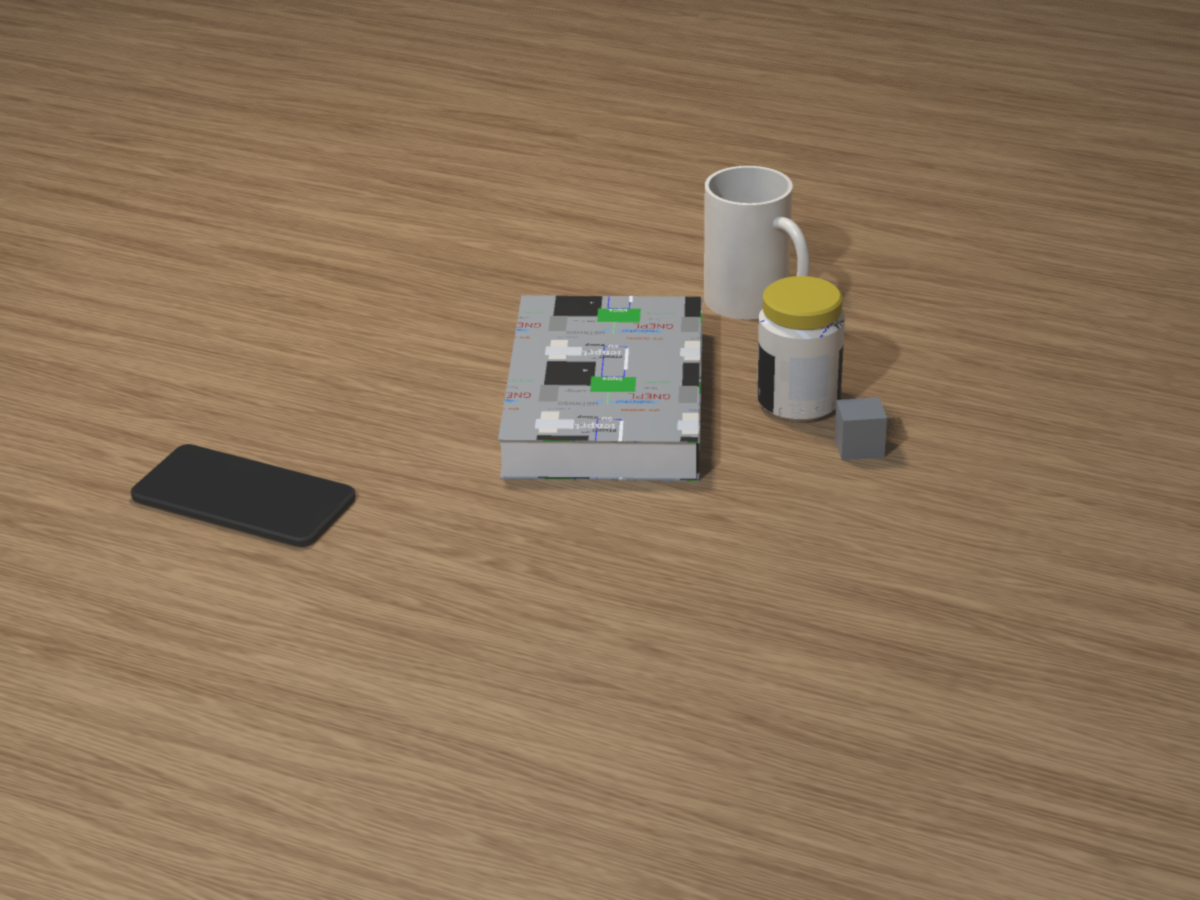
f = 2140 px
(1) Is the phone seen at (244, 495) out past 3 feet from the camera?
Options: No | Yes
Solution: Yes
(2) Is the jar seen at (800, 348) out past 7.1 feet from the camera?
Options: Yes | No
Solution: No
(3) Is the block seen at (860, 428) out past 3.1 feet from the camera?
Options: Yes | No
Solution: Yes
